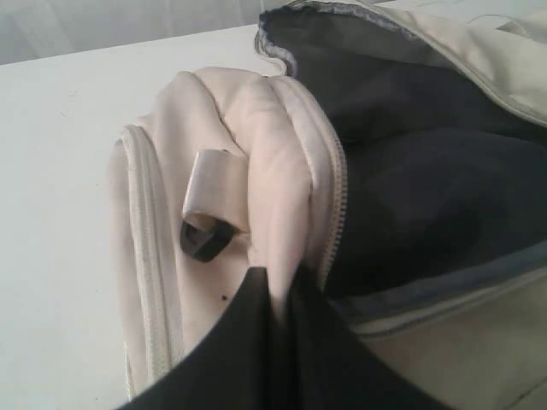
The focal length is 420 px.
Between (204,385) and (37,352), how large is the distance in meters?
0.319

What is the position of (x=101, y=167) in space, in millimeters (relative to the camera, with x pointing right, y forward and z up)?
(-184, 456, 20)

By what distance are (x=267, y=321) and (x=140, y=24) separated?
2.257ft

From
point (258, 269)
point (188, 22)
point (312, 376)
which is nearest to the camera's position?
point (312, 376)

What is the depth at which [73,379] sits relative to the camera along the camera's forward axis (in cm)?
30.3

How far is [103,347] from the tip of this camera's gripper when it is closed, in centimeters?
25.1

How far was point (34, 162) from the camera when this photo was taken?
474mm

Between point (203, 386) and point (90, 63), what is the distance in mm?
646

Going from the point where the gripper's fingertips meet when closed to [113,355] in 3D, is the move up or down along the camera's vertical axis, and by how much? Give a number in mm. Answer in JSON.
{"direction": "down", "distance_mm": 93}

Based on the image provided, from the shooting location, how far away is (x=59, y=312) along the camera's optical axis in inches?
13.43

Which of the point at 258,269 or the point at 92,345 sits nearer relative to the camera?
the point at 258,269

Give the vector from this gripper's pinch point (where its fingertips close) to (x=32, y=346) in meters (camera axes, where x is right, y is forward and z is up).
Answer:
(-0.184, 0.204, -0.090)

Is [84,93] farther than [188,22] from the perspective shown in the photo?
No

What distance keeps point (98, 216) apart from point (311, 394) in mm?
387

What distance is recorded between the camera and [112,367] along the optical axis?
0.306m

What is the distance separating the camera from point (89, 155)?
473 mm

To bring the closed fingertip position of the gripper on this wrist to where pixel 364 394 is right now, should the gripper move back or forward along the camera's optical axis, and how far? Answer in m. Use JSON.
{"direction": "back", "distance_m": 0.057}

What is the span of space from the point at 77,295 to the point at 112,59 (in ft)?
1.295

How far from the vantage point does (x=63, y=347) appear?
1.051ft

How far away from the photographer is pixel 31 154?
0.484 m

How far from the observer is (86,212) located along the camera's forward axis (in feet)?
1.357

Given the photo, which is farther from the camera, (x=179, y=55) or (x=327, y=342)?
(x=179, y=55)

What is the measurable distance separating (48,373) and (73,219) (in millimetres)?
148

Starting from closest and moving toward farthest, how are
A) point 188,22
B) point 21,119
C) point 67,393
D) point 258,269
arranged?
point 258,269 < point 67,393 < point 21,119 < point 188,22

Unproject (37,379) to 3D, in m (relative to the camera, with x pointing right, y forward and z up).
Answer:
(-0.169, 0.305, -0.139)

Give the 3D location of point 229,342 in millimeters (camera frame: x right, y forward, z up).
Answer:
(-8, 79, -29)

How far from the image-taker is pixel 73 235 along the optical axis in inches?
15.54
